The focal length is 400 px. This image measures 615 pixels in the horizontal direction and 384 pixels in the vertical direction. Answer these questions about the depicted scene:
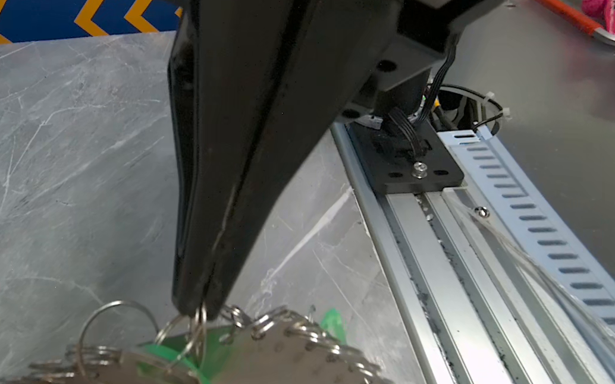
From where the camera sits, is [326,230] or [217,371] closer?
[217,371]

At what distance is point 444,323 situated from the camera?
0.266 metres

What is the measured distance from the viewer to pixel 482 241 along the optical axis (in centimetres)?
31.4

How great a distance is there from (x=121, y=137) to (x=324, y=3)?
0.330m

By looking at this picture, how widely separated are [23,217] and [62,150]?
0.281 feet

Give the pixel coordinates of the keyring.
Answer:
[119,346]

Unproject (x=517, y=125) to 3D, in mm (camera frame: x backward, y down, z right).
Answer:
(-423, -57, 181)

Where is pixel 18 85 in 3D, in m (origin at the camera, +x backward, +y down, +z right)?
(-0.418, -0.123, -0.351)

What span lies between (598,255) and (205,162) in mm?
309

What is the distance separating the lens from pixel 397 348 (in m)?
0.247

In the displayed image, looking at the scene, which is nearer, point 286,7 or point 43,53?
point 286,7

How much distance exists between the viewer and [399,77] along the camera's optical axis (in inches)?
5.44

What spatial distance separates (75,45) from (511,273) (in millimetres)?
551

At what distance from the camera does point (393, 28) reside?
95 mm

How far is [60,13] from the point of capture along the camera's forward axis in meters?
0.552

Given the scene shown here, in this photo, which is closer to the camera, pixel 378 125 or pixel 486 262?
pixel 486 262

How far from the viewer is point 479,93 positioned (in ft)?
1.465

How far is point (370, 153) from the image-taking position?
366 millimetres
